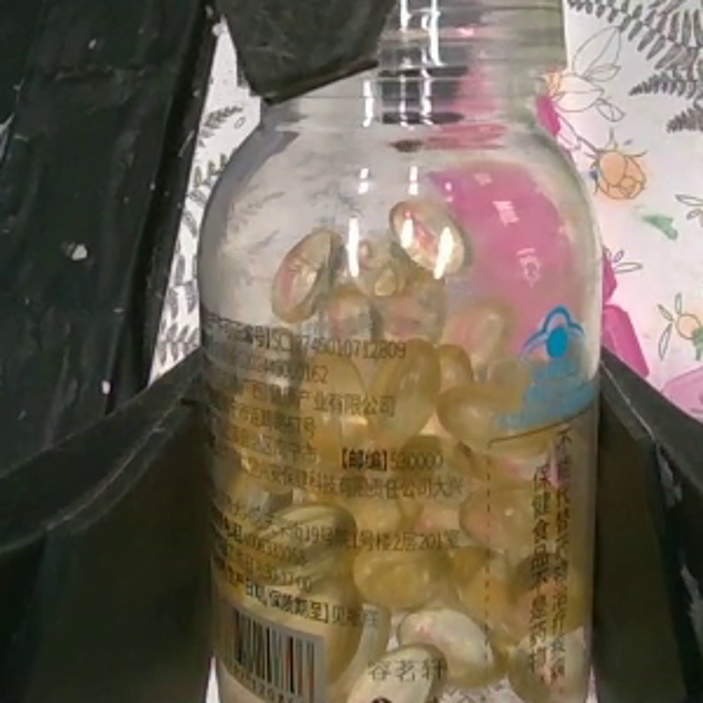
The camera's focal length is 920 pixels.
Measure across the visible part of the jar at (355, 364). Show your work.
Physical size ~ 4.6 cm
Edge pixels: (205, 364), (596, 364)
Size in pixels = 596 - 205 = 391 px
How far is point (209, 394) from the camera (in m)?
0.111
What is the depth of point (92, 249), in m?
0.335
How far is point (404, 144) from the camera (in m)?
0.100
